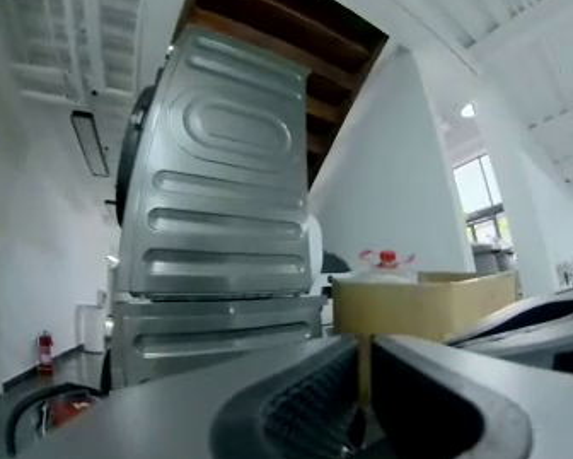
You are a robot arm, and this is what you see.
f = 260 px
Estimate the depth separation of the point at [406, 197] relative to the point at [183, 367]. Close to 0.81 metres.
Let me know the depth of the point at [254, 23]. 1.32 metres.
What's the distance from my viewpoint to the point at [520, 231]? That's 1.31 metres.
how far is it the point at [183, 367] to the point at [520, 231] That's roughly 2.01 metres.
